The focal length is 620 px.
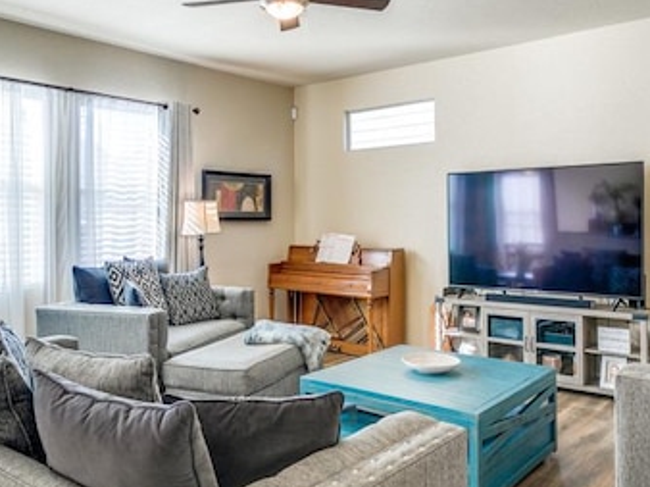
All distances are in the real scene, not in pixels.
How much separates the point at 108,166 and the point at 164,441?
12.8ft

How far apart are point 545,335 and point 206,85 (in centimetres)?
341

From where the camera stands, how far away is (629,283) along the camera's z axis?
399 centimetres

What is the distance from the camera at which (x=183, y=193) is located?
5082 mm

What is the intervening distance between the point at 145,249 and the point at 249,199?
3.84 feet

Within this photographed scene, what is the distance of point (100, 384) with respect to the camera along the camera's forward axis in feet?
4.91

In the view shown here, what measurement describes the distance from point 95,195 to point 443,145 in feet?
9.07

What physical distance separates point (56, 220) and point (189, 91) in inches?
63.5

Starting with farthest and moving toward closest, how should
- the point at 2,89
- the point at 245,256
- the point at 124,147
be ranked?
1. the point at 245,256
2. the point at 124,147
3. the point at 2,89

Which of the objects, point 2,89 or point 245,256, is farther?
point 245,256

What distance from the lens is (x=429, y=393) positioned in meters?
2.63

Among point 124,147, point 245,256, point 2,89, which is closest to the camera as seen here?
point 2,89

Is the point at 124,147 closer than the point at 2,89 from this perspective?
No

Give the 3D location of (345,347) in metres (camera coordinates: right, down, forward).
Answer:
(0.17, 0.90, 5.39)

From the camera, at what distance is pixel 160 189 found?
4958 millimetres

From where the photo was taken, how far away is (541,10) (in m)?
3.93

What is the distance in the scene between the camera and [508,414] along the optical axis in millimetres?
2617

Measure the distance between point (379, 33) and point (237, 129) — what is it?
1.77 m

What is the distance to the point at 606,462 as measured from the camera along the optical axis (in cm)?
300

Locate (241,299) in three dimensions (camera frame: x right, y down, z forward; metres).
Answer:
(-0.61, 0.41, 4.54)

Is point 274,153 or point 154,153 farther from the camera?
point 274,153

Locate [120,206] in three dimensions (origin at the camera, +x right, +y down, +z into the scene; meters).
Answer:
(-1.56, -0.28, 4.71)

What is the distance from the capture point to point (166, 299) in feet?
14.0
